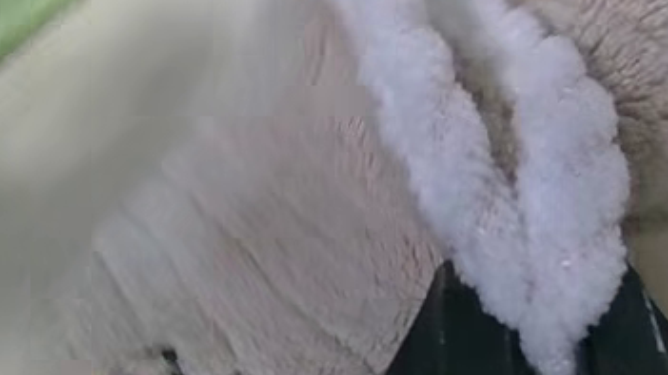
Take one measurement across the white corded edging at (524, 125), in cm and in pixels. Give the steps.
True size ≈ 2.3 cm
Edges: (413, 187), (597, 86)
Apparent size = √((597 − 413)² + (187 − 86)²) = 210 px
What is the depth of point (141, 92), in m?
0.26
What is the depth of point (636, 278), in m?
0.07
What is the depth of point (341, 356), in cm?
10.1
